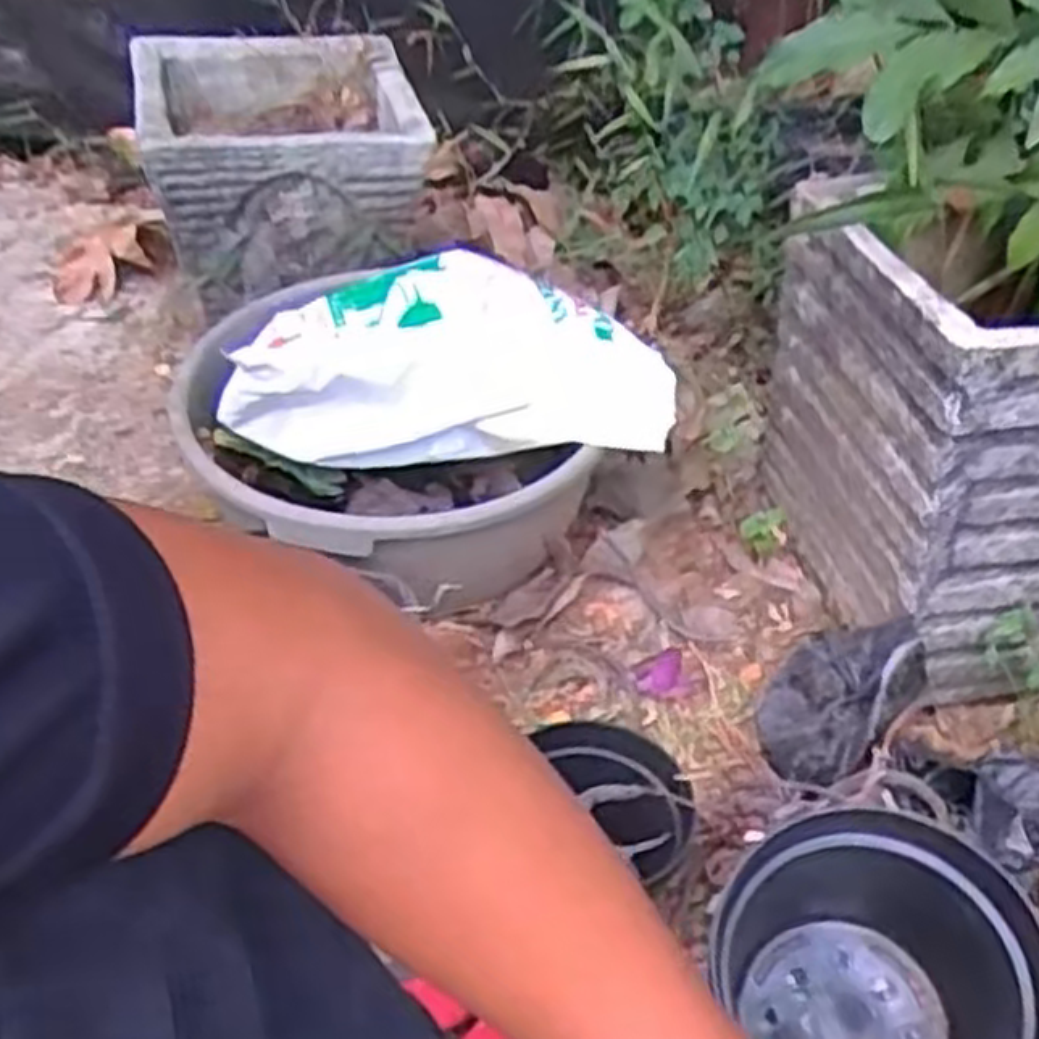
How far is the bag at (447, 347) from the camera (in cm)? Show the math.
Endpoints: (219, 398), (674, 373)
Real span: about 40.7 cm
Span in the image = sqrt((674 - 219)^2 + (398 - 373)^2) = 456 px
Focal length: about 1190 px
Distance = focal length * real span / span in the image = 1190 * 40.7 / 456 = 106.2 cm
